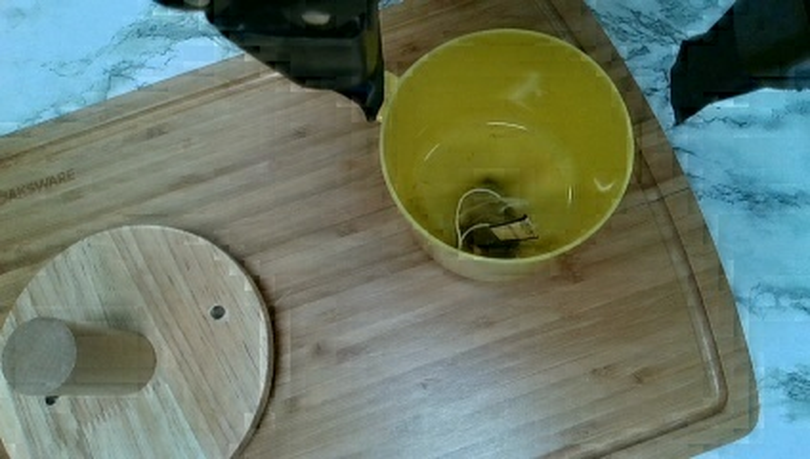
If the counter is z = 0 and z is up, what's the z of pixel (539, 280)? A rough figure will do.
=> 2 centimeters
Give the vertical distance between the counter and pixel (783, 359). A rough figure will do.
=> 0 centimeters
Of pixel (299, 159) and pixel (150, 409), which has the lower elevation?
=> pixel (299, 159)
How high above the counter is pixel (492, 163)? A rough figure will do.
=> 3 centimeters
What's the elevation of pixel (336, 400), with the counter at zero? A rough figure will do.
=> 2 centimeters
